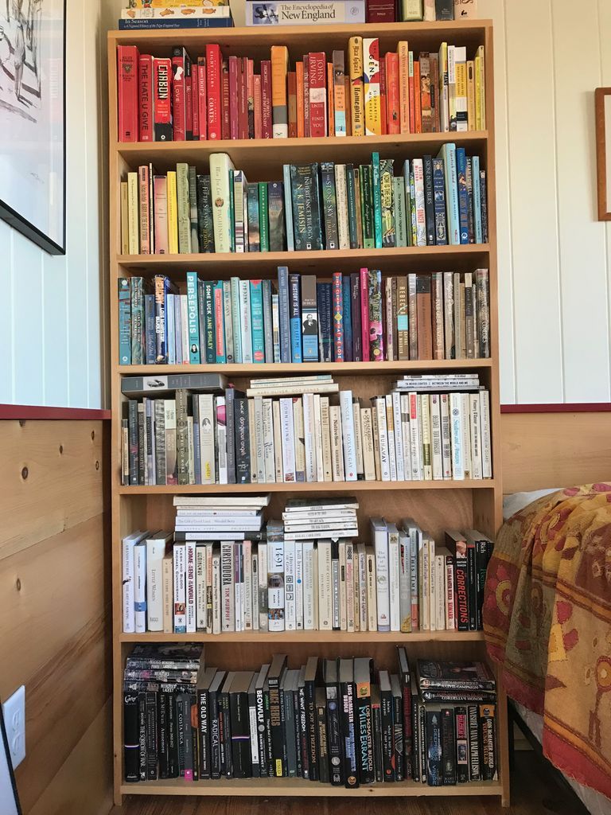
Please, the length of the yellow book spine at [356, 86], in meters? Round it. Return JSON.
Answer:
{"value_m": 0.24}
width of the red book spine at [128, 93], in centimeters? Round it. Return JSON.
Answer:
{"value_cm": 4}
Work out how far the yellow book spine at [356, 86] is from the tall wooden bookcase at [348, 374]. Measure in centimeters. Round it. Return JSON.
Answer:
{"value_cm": 70}
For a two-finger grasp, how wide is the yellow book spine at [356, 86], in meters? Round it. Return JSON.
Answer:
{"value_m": 0.03}
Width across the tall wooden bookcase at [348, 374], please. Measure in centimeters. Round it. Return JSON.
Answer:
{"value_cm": 92}
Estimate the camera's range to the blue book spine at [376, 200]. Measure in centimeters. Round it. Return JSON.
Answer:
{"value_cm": 200}
